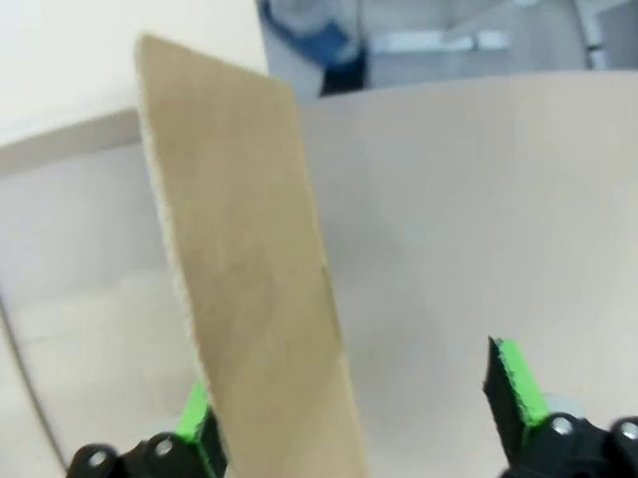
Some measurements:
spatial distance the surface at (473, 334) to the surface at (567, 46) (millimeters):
1463
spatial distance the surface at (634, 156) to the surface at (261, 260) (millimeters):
439
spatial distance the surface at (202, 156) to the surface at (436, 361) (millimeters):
302
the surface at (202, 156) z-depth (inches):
5.2
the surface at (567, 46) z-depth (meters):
1.371
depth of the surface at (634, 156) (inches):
15.9
